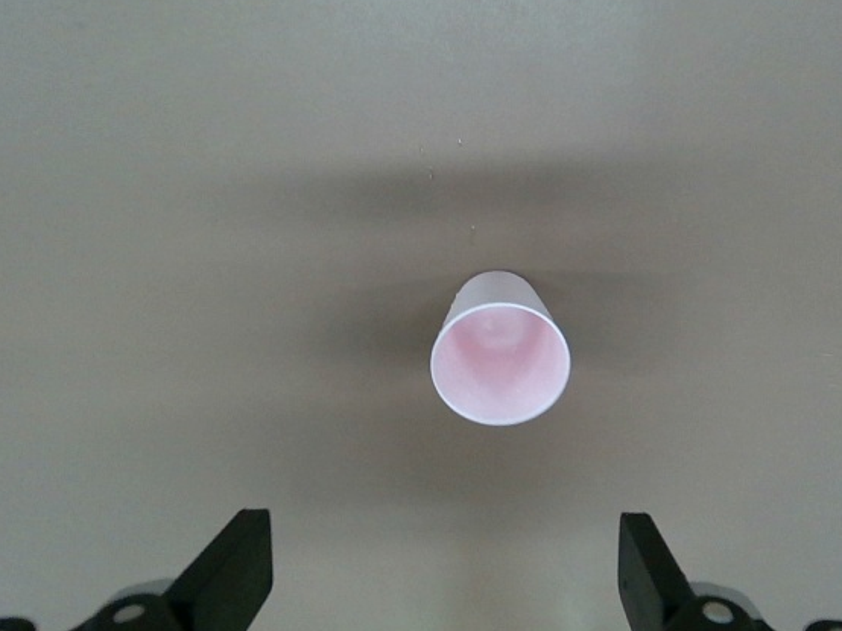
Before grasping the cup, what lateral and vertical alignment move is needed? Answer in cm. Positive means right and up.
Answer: (+2.9, +1.6)
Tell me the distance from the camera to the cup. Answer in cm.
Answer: 39.9
